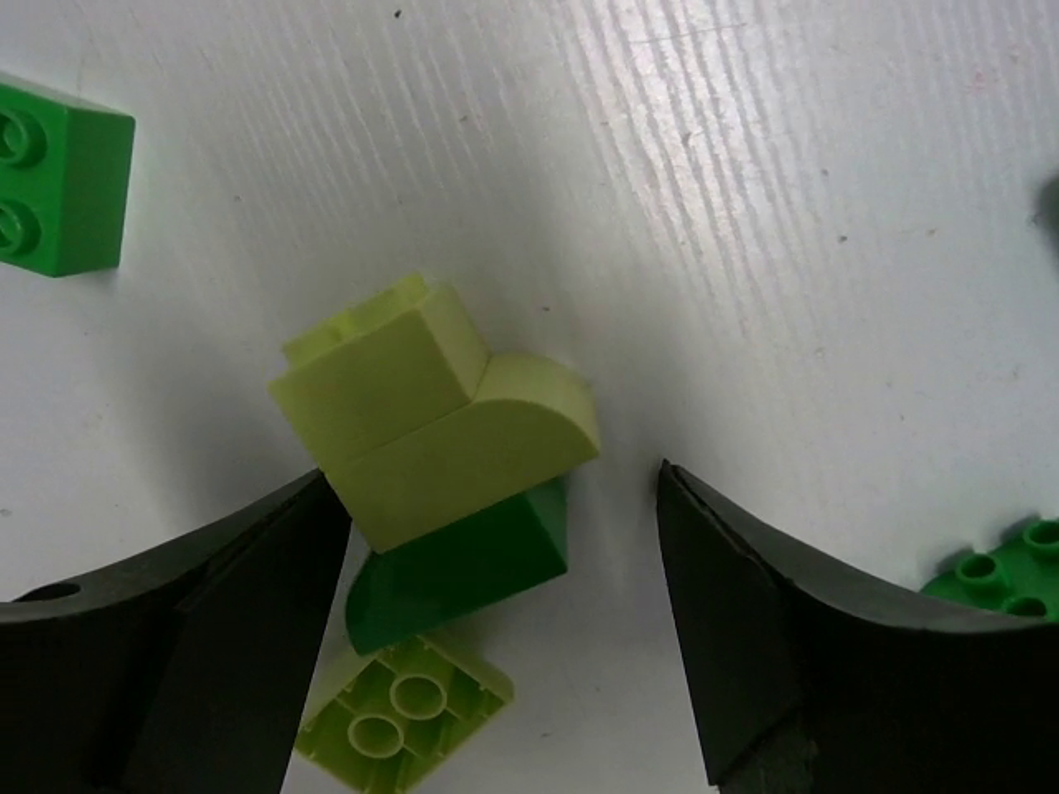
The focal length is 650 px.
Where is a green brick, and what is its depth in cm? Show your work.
Pixel: (63, 148)
Edge pixels: (67, 96), (67, 275)
Size in pixels = 275 - 96 = 179 px
Real size ≈ 3.2 cm
Depth = focal length · real size / size in pixels = 650 · 3.2 / 179 = 11.6 cm
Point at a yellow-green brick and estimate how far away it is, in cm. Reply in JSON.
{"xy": [399, 359], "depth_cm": 10.9}
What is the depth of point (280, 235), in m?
0.14
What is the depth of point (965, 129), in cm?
12.4
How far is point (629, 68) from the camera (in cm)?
12.3
